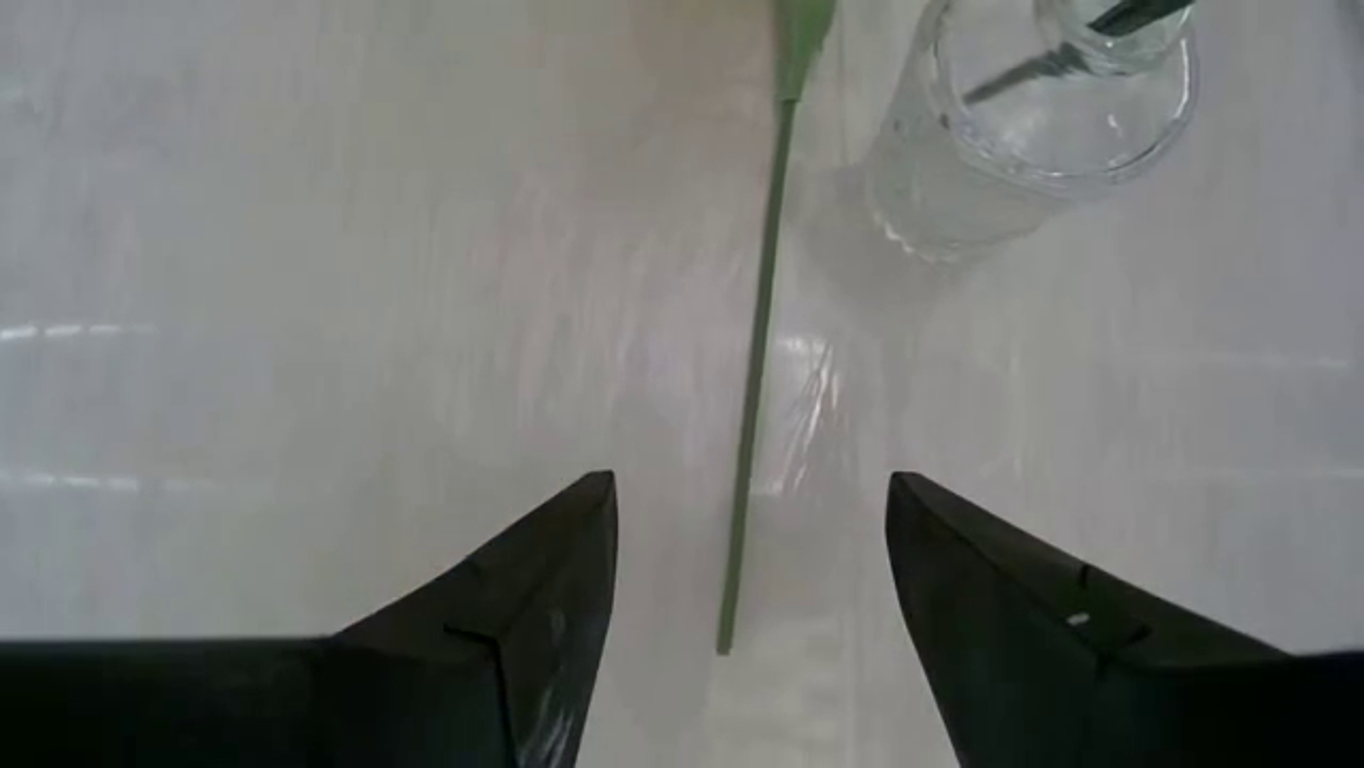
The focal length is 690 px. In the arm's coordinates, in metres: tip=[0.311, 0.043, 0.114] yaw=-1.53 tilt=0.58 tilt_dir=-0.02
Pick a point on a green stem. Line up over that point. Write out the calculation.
Green stem: at (789, 103)
Spot straight below the gripper: (706, 524)
Gap right in the image ≈ 0.031 m
Gap up in the image ≈ 0.153 m
Image right, in the arm's axes = (cos(yaw), sin(yaw)) = (cos(-1.53), sin(-1.53)) = (0.041, -0.999)
Image up, in the arm's axes = (-sin(yaw), cos(yaw)) = (0.999, 0.041)
Move = gap right · image right + gap up · image up = 0.031 · (0.041, -0.999) + 0.153 · (0.999, 0.041) = (0.154, -0.025) m
Target = tip + move = (0.311, 0.043) + (0.154, -0.025) = (0.465, 0.018) m
Length of the move = √(0.154² + (-0.025)²) = 0.156 m
Lined up already (within 0.02 m)? 0.156 ≥ 0.02, so no
